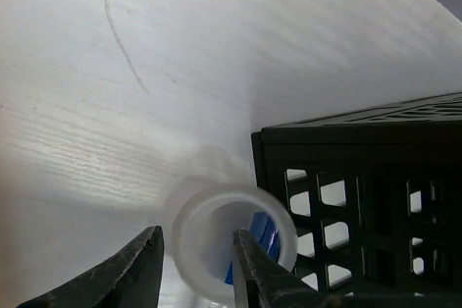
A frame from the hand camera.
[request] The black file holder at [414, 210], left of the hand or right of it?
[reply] Right, that's it.
